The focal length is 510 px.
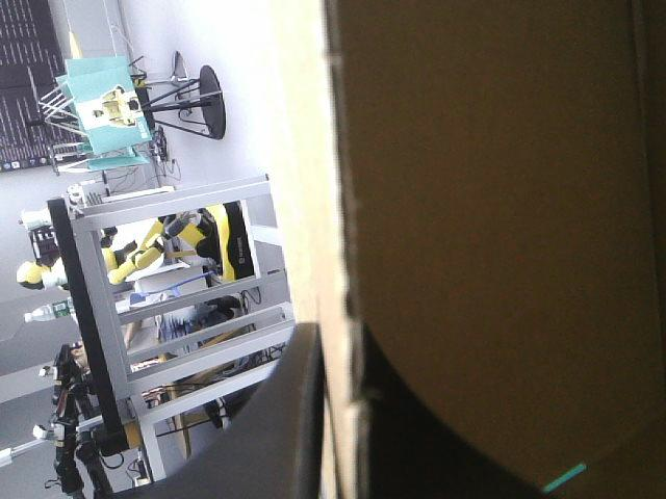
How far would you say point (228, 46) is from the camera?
305.8cm

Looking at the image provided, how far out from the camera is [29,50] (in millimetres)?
4623

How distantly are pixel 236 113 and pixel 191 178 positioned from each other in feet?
4.663

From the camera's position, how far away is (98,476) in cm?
168.3

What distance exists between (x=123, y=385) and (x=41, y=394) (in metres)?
3.641

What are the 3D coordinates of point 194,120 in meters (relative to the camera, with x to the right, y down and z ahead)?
(-1.030, -0.795, 3.951)

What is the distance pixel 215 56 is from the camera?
3293mm

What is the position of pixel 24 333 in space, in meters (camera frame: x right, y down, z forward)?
(-2.735, 0.987, 4.681)

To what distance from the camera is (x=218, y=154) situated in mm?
3689

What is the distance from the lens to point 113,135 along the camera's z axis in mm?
3149

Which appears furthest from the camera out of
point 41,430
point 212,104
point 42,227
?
point 212,104

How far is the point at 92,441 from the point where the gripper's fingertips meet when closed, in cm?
187.4

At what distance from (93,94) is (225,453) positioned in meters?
3.428

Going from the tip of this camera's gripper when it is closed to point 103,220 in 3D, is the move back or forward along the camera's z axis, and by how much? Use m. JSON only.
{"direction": "forward", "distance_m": 1.524}

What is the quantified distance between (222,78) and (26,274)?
1.649 metres

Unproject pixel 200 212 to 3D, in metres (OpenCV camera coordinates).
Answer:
(-0.887, -0.077, 3.560)

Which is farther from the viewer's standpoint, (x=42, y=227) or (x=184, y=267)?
(x=184, y=267)

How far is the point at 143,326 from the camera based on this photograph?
3.502 metres

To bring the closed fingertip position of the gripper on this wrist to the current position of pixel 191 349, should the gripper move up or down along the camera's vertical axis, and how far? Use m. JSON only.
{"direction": "down", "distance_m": 0.635}

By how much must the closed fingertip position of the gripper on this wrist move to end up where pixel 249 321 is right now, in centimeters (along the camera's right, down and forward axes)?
(-43.0, 49.8, 265.8)

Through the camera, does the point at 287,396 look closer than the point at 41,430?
Yes

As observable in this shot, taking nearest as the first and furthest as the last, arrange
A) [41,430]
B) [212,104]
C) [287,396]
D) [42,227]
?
1. [287,396]
2. [41,430]
3. [42,227]
4. [212,104]

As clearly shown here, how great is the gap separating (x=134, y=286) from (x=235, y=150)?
50.83 inches

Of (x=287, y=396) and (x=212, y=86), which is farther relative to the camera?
(x=212, y=86)

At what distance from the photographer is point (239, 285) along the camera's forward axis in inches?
118.49

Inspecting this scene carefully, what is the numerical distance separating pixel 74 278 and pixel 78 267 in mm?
33

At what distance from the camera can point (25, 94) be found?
15.200 feet
